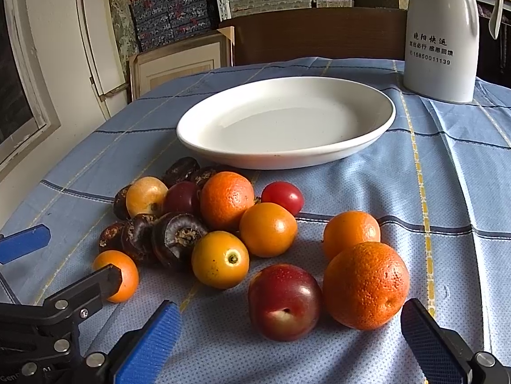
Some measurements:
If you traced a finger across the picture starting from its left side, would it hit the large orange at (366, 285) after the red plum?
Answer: Yes.
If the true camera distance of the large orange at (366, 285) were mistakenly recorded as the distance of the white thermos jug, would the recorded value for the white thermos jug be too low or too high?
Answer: Too low.
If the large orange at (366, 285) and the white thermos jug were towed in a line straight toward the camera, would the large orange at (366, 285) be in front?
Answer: Yes.
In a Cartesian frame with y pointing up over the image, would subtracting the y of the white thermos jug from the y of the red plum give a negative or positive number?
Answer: Negative.
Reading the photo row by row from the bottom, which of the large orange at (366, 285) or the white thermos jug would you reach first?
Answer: The large orange.
